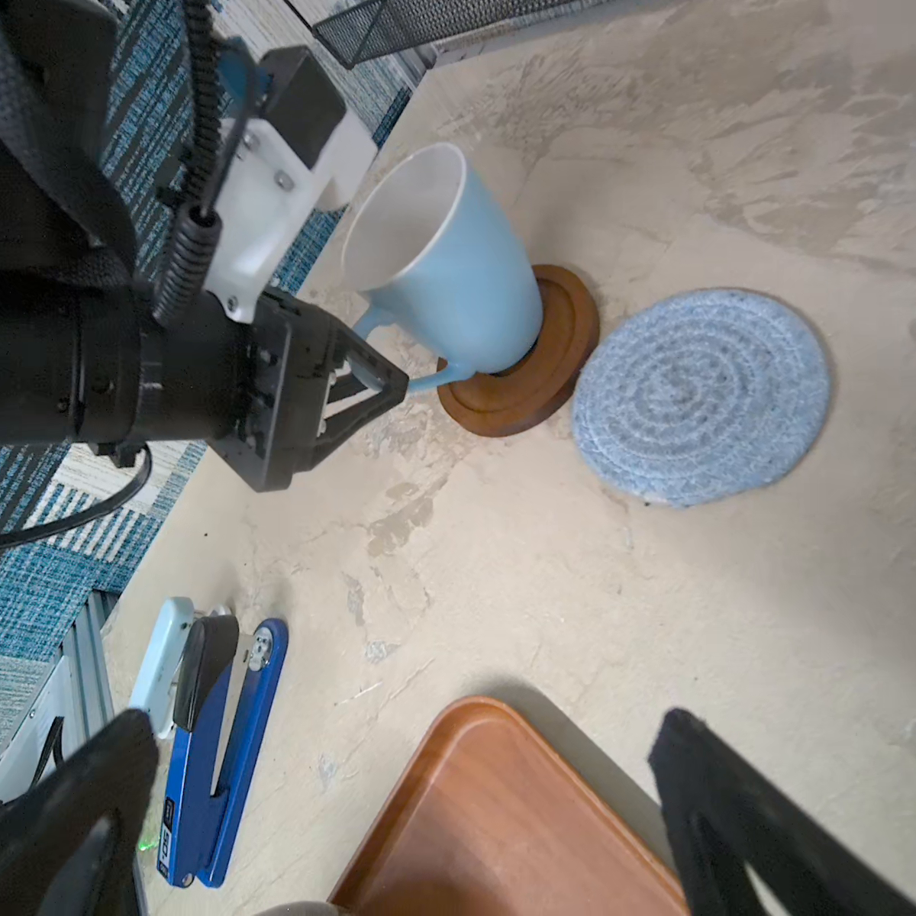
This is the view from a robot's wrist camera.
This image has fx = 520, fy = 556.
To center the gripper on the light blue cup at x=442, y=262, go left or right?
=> For the light blue cup at x=442, y=262, it's right.
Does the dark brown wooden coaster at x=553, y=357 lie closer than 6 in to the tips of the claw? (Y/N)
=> N
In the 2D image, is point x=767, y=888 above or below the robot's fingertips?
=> Point x=767, y=888 appears below the robot's fingertips in the 2D image.
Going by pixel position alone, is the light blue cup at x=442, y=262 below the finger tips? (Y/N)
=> N.
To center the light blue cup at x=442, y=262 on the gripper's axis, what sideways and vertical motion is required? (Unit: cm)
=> Move the gripper 2.1 cm right and 5.3 cm up.
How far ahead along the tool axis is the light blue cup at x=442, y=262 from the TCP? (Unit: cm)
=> Approximately 19.0 cm.
